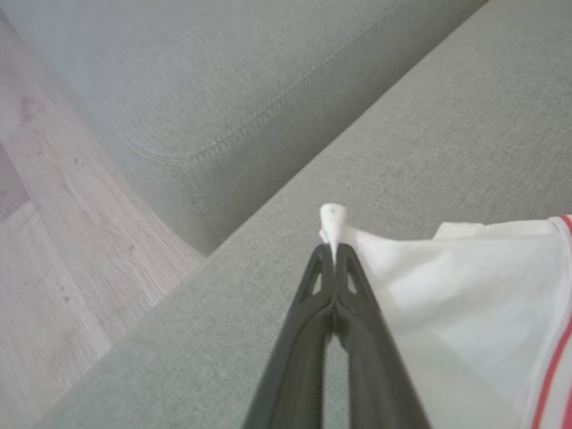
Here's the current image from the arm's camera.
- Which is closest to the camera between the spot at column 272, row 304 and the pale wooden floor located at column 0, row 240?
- the spot at column 272, row 304
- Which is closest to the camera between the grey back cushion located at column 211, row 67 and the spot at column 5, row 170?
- the grey back cushion located at column 211, row 67
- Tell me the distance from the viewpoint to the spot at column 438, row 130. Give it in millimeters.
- about 216 mm
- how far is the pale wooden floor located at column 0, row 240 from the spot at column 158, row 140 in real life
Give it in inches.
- about 29.2 in
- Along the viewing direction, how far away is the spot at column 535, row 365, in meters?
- about 0.117 m
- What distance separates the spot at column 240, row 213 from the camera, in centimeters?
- about 35.6 cm
